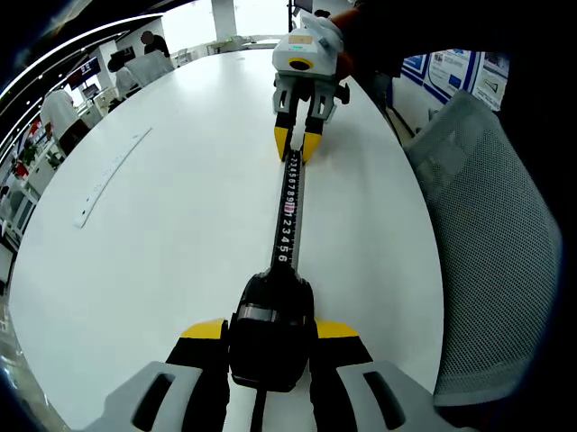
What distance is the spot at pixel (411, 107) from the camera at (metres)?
The spot at pixel (411, 107) has a depth from the camera of 1.25 metres.
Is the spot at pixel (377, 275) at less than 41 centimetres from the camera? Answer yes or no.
yes
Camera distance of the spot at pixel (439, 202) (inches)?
The spot at pixel (439, 202) lies at roughly 9 inches from the camera.
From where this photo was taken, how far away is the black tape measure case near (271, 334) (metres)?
The black tape measure case near (271, 334) has a depth from the camera of 0.08 metres.
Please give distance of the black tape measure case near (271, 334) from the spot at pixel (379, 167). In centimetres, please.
The Euclidean distance from the black tape measure case near (271, 334) to the spot at pixel (379, 167) measures 28 centimetres.
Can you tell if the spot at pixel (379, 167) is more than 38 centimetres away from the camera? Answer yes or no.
no
